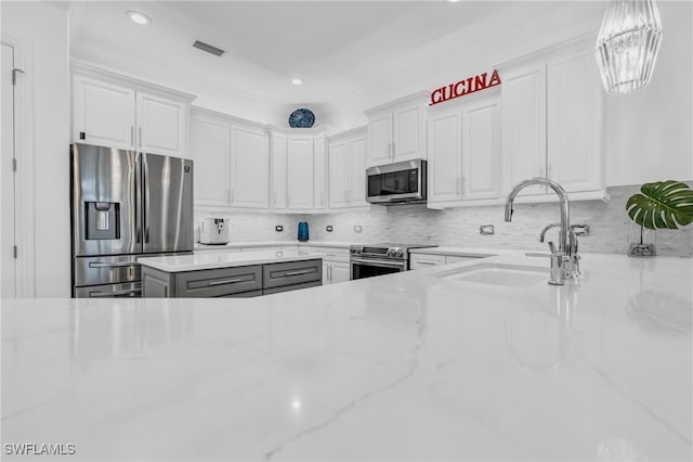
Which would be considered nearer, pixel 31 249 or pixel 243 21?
pixel 31 249

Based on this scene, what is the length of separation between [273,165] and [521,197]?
3.13 metres

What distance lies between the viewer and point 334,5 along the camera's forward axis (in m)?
2.77

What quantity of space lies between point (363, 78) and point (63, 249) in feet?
11.6

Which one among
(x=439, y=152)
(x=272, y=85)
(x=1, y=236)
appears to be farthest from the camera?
(x=272, y=85)

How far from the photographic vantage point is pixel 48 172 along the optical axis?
2492mm

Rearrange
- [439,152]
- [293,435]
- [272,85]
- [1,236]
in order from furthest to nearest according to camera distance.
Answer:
[272,85], [439,152], [1,236], [293,435]

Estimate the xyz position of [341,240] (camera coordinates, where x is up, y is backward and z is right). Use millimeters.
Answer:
(-134, -4875, -71)

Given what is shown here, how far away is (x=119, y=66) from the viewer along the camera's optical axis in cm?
354

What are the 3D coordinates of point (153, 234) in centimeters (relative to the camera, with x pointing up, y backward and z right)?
(-3, -308, -178)

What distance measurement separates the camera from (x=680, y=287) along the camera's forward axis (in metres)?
1.05

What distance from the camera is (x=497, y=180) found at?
3.06 meters

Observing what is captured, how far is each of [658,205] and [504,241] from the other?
1.26m

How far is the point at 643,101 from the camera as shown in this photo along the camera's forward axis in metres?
2.49

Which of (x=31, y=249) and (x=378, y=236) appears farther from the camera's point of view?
(x=378, y=236)

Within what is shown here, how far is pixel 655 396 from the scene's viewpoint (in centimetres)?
36

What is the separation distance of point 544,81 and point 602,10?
72 centimetres

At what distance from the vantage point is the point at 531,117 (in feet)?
9.06

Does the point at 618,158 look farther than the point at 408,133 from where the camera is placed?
No

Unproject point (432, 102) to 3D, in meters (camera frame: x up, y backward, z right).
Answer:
(1.40, -3.66, 0.94)

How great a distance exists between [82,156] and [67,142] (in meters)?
0.15

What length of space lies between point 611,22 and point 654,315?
4.49 ft

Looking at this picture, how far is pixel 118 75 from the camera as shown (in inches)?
121
